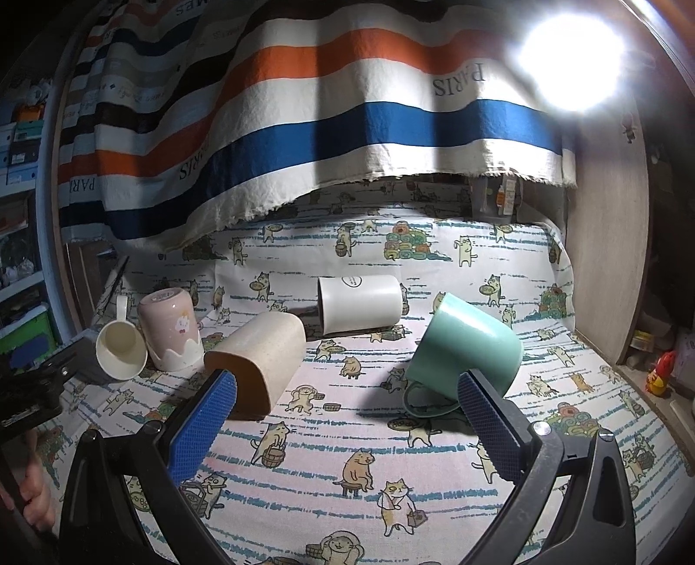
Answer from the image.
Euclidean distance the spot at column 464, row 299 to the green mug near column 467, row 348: 23.3 centimeters.
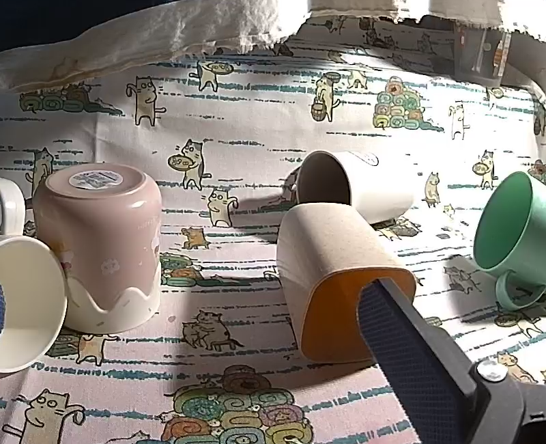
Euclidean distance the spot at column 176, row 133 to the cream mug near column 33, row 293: 24.5 centimeters.
